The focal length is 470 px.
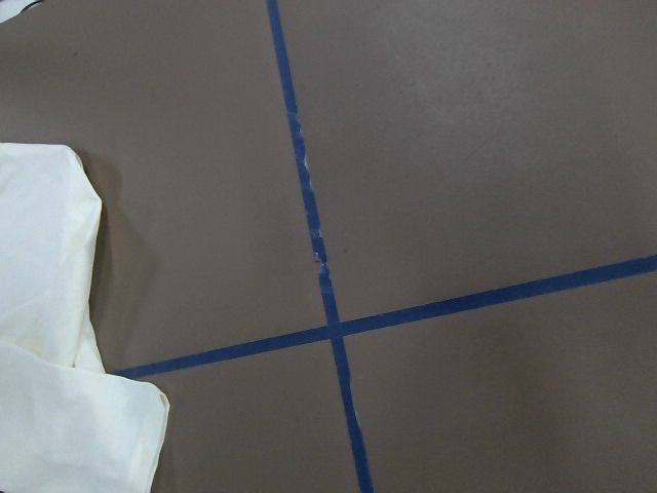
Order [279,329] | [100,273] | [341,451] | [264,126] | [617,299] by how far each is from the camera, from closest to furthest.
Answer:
[617,299] → [341,451] → [279,329] → [264,126] → [100,273]

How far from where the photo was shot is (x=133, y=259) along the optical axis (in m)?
0.424

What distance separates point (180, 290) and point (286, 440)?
152mm

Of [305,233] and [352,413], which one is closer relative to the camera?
[352,413]

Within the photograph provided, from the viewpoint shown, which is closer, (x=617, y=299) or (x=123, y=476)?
(x=617, y=299)

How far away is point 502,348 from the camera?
320mm

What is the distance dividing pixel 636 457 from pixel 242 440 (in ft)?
0.878

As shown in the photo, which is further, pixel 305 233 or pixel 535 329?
pixel 305 233

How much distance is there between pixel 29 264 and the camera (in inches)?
18.21

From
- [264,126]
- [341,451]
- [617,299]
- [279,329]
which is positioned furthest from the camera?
[264,126]

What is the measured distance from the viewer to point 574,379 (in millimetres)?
305

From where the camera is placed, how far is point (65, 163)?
463 millimetres

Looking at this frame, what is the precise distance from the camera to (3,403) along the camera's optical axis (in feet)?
1.436

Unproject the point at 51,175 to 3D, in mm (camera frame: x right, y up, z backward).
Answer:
(-274, 69, -468)

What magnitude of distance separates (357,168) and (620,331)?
210mm

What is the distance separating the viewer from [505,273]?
0.326m

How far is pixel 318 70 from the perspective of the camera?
1.287 ft

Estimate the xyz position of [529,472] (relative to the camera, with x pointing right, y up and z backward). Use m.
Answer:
(0.128, -0.147, -0.305)

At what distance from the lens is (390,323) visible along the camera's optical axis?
1.132ft

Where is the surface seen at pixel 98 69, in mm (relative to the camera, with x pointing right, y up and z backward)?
(-229, 174, -469)

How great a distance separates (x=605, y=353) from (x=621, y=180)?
11.4 cm

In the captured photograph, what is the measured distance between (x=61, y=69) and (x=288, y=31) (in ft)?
0.829

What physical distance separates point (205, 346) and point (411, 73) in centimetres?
27.2
